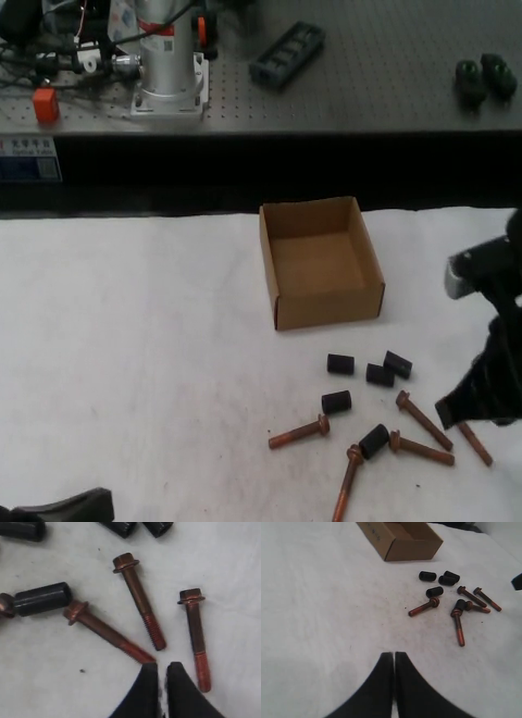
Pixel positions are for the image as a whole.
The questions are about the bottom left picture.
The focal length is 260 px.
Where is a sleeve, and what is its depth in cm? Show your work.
Position in the image: (42, 597)
Endpoints: (40, 587), (45, 611)
Apparent size = √((45 - 40)² + (611 - 587)²) = 25 px
Actual size ≈ 1.7 cm
Depth = focal length · actual size / apparent size = 260 · 1.7 / 25 = 17.7 cm
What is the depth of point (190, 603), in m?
0.182
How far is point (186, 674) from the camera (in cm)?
10.0
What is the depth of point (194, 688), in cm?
9.0
